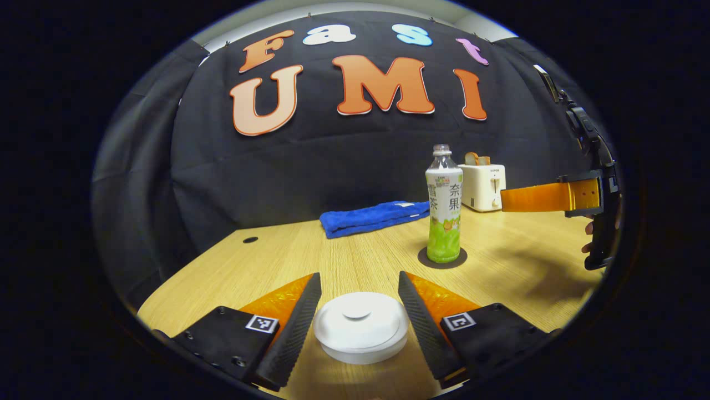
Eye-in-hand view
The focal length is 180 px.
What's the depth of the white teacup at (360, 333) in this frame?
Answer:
11.1cm
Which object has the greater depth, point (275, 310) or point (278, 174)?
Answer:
point (278, 174)
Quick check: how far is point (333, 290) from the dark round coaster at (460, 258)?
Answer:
23.7cm
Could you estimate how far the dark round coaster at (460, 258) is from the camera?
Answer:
27.6cm
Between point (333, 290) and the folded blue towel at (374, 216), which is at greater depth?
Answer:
the folded blue towel at (374, 216)
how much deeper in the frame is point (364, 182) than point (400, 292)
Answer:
49.3cm
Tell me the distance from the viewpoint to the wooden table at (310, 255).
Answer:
38.9cm
